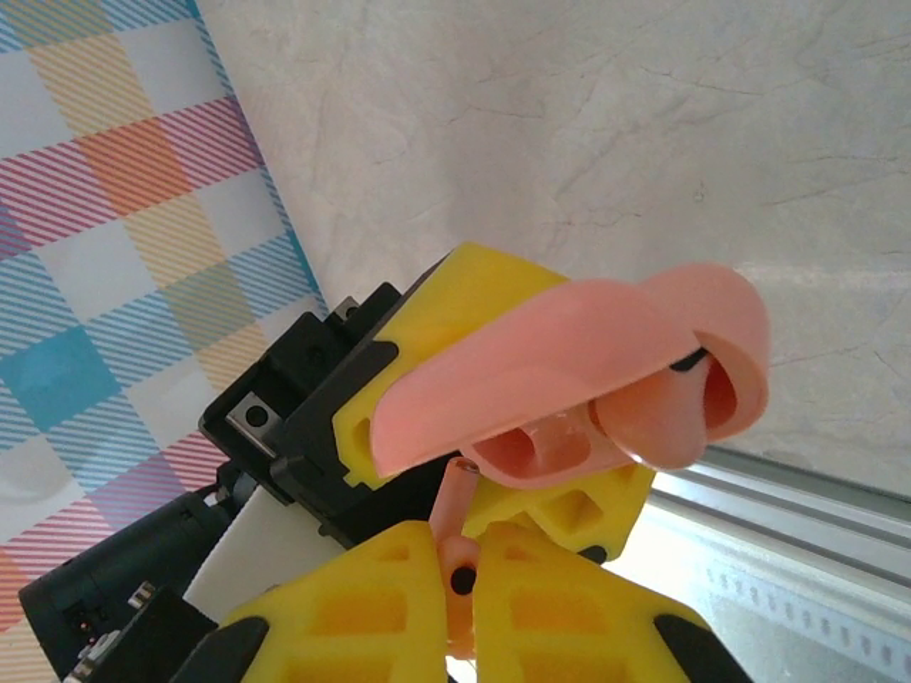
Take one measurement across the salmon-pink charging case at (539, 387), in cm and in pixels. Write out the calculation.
Actual size ~ 6.1 cm
Edges: (374, 411), (767, 354)
Size in the image = sqrt((767 - 374)**2 + (411 - 354)**2) = 397 px
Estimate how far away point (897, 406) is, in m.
0.26
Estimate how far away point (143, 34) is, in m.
0.61
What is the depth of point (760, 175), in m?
0.26
